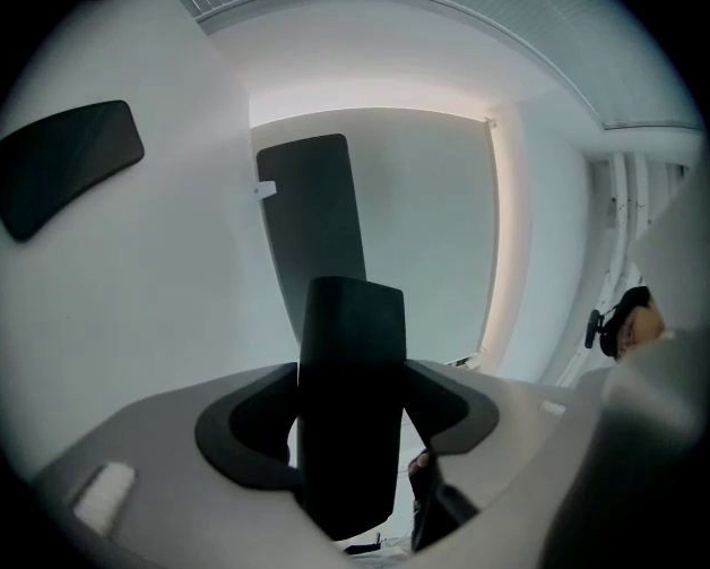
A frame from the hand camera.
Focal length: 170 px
Report the point-to-point distance between the point at (335,270) and the point at (356,225). In centimeters, please. Roughly is fine.
13
which is deeper the point at (270,342) or the point at (434,286)
point at (434,286)
From the camera, how far is the point at (476,301)? In centimeters, please. Roughly is fine.
75
Camera distance of the point at (356,225)? In centimeters, please. Roughly is fine.
42
checking depth order, the point at (469,203) or the point at (335,270) nearer the camera?
point at (335,270)
Can you tell how far the point at (384,224) is from the camera? In centimeters, please. Roughly is fine.
59
What's the 3D distance the point at (469,203) to the point at (434,286)? In centimeters, please. Roughly is fine.
39
